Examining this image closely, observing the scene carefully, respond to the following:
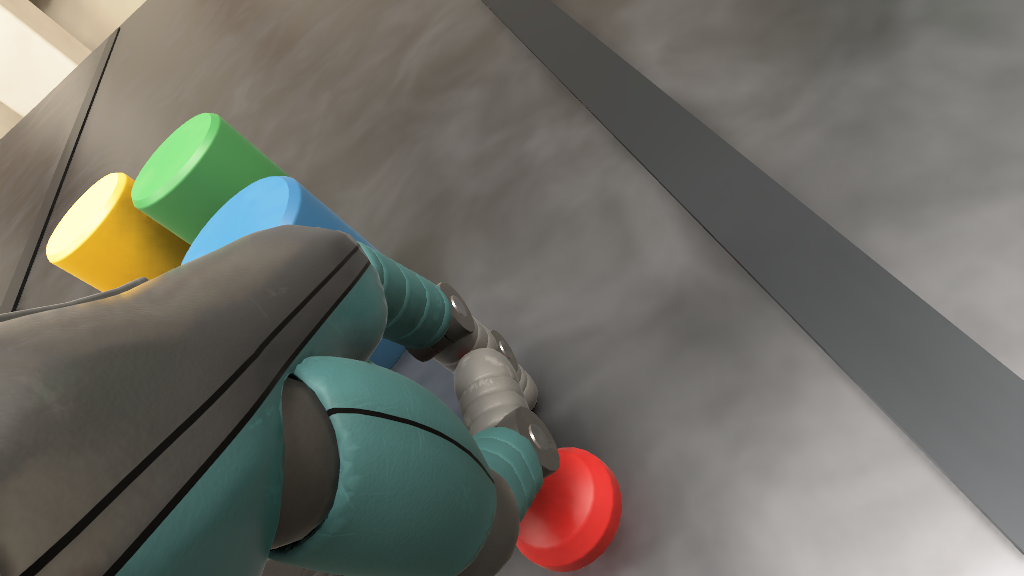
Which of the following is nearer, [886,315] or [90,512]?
[90,512]

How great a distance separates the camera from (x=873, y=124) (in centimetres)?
19.9

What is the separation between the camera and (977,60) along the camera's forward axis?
192mm

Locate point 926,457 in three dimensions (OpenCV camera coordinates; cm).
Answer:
(8.8, 3.6, 14.5)

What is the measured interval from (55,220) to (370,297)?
2.294ft

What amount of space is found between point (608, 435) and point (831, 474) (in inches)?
2.30

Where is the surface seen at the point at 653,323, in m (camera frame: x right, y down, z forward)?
(0.042, 0.011, 0.204)

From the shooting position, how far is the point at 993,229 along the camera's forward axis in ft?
0.536

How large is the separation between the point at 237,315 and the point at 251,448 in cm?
2.1

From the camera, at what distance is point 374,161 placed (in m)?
0.363

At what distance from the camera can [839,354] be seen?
16.4 cm

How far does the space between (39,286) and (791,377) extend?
62.4 centimetres

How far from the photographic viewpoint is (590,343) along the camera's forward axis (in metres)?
0.213

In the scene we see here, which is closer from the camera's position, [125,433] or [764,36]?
[125,433]

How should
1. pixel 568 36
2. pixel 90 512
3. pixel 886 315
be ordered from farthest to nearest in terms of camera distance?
pixel 568 36
pixel 886 315
pixel 90 512

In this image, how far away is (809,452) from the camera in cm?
15.9

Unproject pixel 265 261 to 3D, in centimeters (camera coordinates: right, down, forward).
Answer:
(-3.8, -0.4, 10.5)

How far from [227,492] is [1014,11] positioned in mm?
234

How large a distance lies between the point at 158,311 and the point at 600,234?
0.175 metres

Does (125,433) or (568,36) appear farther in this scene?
(568,36)

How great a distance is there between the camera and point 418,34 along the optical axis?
42.4cm

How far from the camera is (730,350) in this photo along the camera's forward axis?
0.185 m

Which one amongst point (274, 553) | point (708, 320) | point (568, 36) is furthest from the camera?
point (568, 36)
